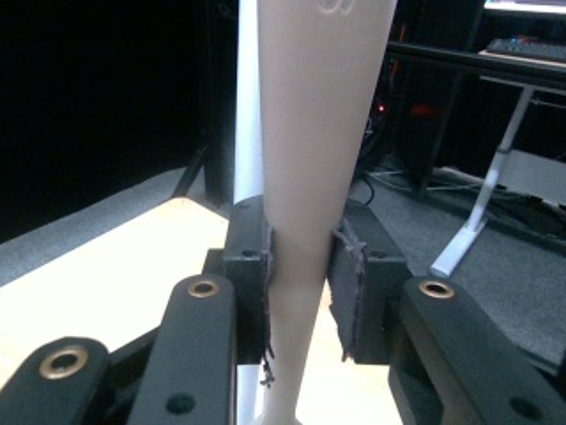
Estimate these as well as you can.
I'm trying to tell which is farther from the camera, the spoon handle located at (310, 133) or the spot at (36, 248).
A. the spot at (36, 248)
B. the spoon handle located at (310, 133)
A
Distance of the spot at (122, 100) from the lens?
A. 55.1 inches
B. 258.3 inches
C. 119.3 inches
A
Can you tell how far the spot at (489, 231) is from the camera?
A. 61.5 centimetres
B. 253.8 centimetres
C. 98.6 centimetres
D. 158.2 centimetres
D
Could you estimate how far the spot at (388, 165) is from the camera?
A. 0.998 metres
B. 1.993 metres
B
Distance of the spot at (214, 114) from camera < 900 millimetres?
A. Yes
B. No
B
